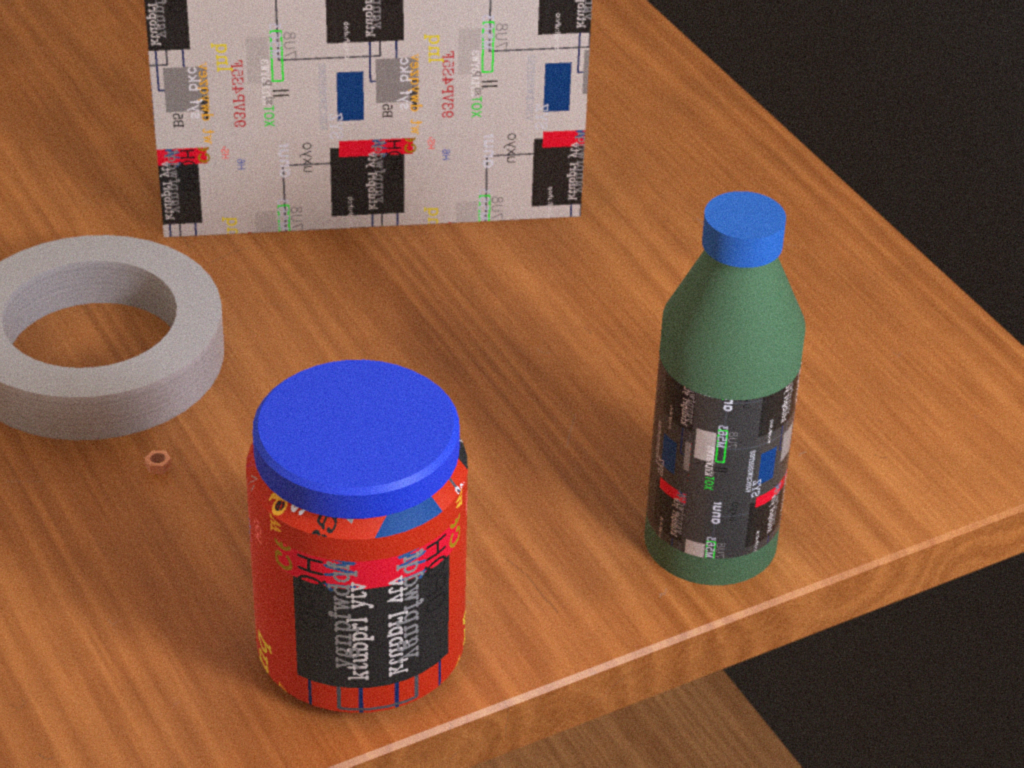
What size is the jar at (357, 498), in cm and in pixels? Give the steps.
True span ≈ 13.2 cm
Opposite edges: (357, 360), (357, 712)
Apparent span = 712 − 360 = 352 px
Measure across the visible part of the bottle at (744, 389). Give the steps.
True span ≈ 5.3 cm
Opposite edges: (657, 381), (796, 395)
Apparent span = √((796 − 657)² + (395 − 381)²) = 140 px
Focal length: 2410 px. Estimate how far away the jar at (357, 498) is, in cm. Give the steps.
Depth = focal length × true span ÷ apparent span = 2410 × 13.2 ÷ 352 = 90.4 cm
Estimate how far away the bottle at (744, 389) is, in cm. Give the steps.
Depth = focal length × true span ÷ apparent span = 2410 × 5.3 ÷ 140 = 91.2 cm
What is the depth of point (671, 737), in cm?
185.4
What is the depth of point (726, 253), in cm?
88.1
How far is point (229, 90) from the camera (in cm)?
109.2
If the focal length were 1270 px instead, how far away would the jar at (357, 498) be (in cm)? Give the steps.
Depth = focal length × true span ÷ apparent span = 1270 × 13.2 ÷ 352 = 47.6 cm
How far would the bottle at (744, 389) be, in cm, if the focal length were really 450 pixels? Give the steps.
Depth = focal length × true span ÷ apparent span = 450 × 5.3 ÷ 140 = 17.0 cm
